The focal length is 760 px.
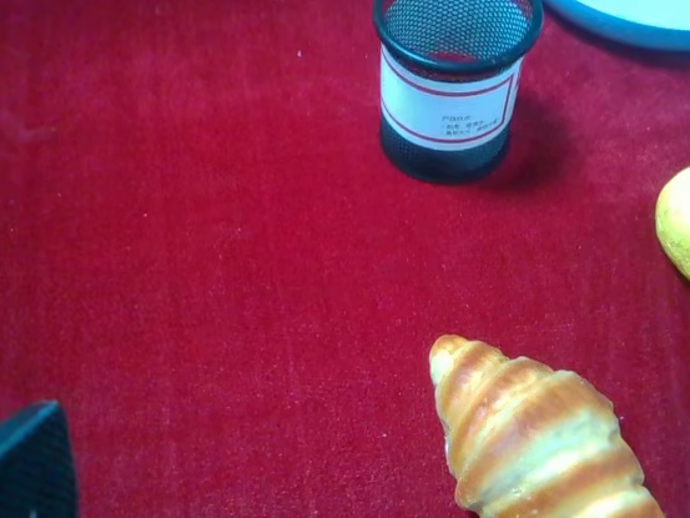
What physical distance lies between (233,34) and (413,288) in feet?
0.78

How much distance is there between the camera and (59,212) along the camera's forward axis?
46.0cm

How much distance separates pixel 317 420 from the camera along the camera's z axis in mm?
385

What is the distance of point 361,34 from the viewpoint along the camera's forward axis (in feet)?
1.75

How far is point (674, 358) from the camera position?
396mm

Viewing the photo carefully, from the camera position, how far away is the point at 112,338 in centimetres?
41.4

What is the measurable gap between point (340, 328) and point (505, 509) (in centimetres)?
13.1

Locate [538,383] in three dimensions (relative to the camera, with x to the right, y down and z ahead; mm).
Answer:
(88, 56, 344)

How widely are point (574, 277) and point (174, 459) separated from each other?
0.23 metres

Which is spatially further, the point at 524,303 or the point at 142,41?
the point at 142,41

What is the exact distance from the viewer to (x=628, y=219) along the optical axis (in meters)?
0.44

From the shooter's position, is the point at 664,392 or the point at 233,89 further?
the point at 233,89

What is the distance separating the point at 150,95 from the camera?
20.03 inches

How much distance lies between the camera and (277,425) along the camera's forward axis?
0.39m

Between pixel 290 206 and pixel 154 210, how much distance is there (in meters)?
0.08

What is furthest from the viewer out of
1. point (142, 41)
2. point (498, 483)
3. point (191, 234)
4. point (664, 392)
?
point (142, 41)

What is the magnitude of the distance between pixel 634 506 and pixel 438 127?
8.61 inches

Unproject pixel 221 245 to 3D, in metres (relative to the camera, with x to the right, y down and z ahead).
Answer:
(-0.072, -0.008, 0.444)

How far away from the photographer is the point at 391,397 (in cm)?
39.0

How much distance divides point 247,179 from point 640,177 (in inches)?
9.40

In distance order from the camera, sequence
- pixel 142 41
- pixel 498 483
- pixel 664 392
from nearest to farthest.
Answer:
pixel 498 483
pixel 664 392
pixel 142 41

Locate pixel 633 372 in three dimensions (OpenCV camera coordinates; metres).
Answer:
(0.149, 0.059, 0.392)
